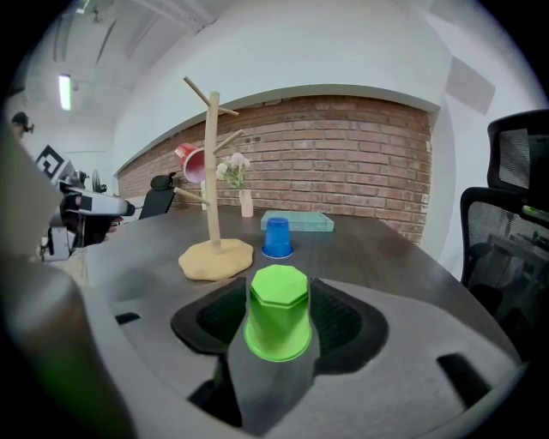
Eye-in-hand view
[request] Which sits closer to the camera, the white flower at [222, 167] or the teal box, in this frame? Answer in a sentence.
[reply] That's the teal box.
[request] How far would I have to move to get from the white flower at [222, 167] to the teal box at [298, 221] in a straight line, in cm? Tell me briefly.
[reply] roughly 38.5 cm
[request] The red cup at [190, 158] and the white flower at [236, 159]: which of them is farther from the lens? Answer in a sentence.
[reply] I think the white flower.
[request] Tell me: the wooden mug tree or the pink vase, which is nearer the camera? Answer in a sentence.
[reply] Pretty sure it's the wooden mug tree.
